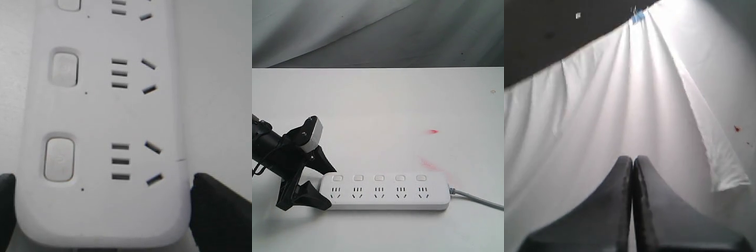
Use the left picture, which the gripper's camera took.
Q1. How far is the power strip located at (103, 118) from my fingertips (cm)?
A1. 3.7

